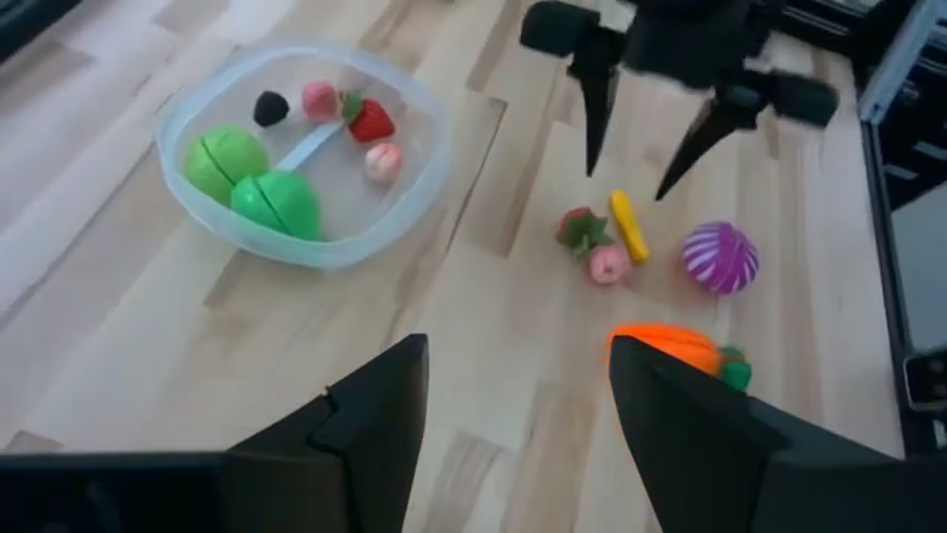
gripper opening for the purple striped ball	5.5 cm
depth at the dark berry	35.3 cm
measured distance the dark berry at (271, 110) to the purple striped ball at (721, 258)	34.7 cm
